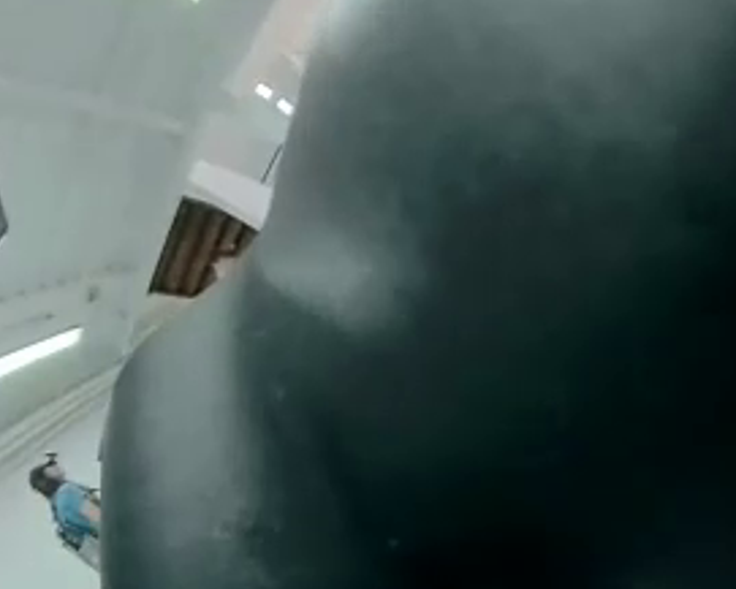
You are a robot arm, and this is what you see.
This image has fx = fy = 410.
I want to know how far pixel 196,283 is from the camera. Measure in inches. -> 195.7
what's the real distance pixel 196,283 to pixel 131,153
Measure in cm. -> 204.9
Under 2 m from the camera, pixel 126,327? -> no
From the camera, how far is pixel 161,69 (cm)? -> 309.3
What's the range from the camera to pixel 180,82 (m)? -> 3.413
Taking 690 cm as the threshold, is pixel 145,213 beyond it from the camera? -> no
